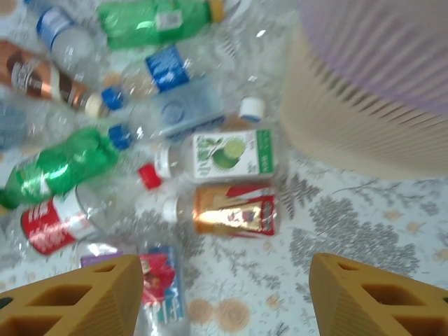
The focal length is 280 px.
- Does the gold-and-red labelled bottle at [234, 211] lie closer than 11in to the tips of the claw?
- Yes
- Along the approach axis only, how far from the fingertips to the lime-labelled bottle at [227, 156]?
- About 228mm.
